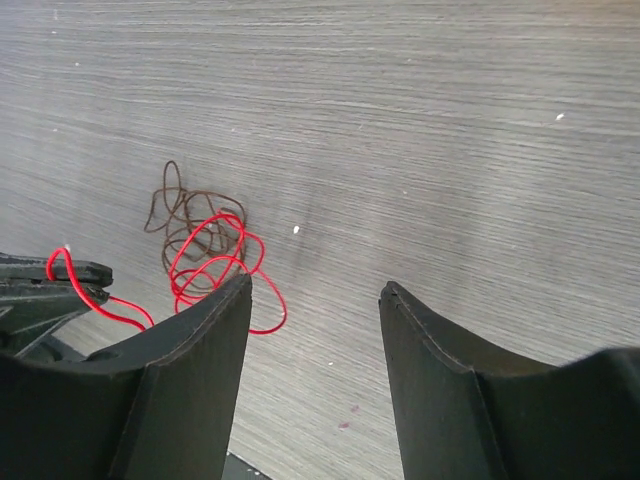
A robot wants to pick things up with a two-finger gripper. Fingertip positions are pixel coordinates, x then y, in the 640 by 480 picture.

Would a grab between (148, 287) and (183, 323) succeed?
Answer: No

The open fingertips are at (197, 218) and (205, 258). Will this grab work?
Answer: Yes

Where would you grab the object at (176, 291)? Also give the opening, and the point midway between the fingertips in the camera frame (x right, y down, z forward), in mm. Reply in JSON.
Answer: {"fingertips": [[181, 240], [201, 260]], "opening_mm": 27, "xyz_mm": [-105, 9, 317]}

